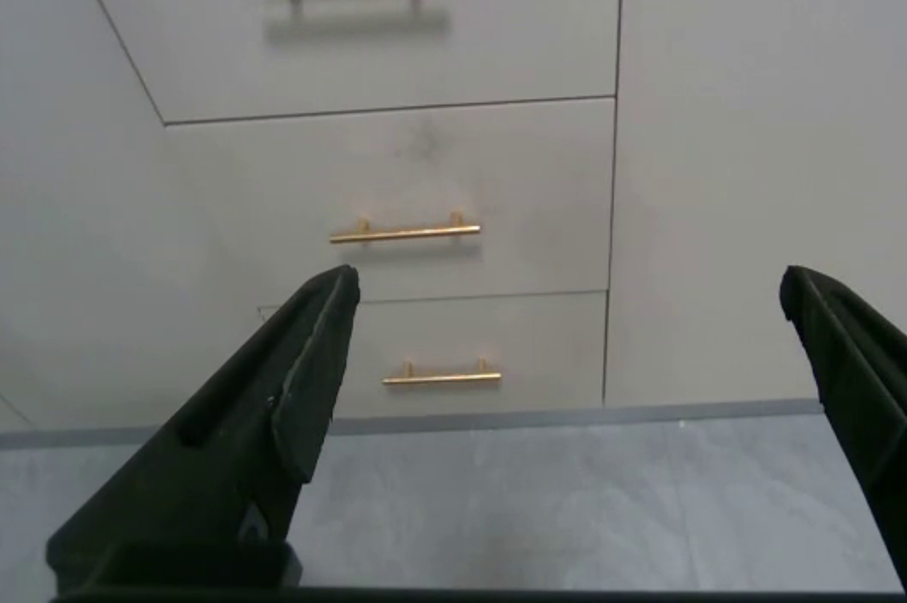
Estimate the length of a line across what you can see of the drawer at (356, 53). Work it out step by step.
True span ≈ 38.2 cm
Opposite edges: (129, 53), (614, 53)
Apparent span = 614 - 129 = 485 px
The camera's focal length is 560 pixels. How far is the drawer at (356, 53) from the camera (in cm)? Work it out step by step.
Distance from the camera = focal length · true span / apparent span = 560 · 38.2 / 485 = 44.1 cm
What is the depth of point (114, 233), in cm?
55.9
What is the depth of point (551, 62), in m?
0.443
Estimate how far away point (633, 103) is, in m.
0.466
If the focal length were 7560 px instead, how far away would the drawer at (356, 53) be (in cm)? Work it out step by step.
Distance from the camera = focal length · true span / apparent span = 7560 · 38.2 / 485 = 595.4 cm
